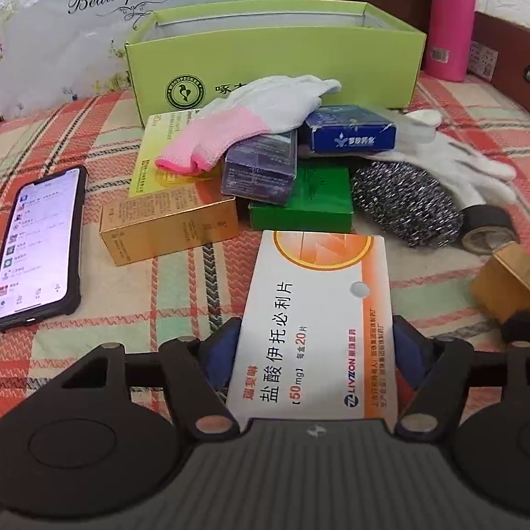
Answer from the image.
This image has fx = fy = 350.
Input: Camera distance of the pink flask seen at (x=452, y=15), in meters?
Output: Close to 0.379 meters.
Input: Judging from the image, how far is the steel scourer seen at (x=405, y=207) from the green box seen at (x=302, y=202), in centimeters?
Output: Roughly 6.2 centimeters.
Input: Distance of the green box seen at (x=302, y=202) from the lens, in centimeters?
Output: I'd say 20.7 centimeters.
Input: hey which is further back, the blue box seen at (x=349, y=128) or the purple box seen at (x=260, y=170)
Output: the blue box
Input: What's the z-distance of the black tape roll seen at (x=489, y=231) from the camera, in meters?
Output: About 0.208 meters from the camera.
